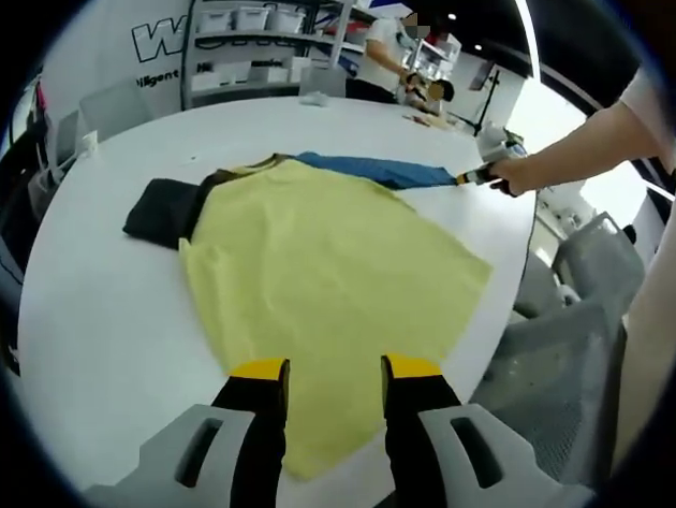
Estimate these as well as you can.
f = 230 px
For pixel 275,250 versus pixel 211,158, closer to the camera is pixel 275,250.
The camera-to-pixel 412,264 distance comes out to 11.0 inches.
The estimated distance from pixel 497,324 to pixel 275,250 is 11.7 inches.
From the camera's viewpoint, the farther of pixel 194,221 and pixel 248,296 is pixel 194,221.
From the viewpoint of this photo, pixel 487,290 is 10.9 inches away.
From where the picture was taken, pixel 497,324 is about 9.4 inches away.
